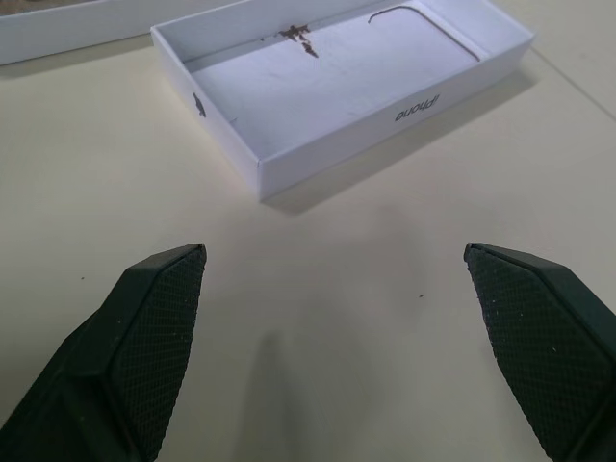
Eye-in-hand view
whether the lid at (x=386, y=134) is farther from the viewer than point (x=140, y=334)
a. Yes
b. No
a
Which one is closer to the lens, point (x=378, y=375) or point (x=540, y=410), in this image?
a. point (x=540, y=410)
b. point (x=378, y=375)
a
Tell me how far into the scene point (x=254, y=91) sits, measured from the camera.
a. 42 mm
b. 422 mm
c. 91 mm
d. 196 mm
d
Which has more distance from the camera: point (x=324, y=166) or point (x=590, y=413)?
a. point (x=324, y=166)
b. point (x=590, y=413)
a
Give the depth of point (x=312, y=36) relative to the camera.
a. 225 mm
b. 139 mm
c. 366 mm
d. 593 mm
a
